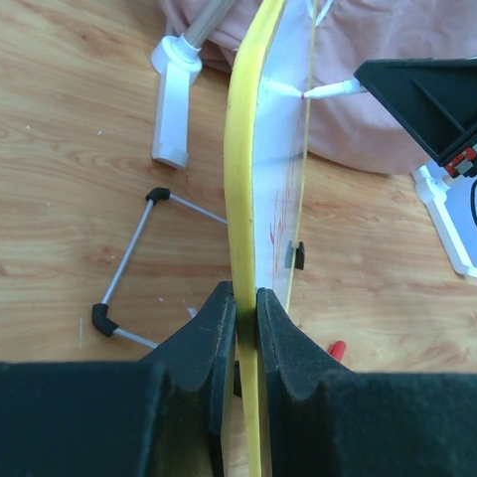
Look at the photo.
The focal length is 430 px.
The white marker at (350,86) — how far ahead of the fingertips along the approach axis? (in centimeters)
18.5
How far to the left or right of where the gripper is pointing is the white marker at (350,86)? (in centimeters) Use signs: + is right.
6.6
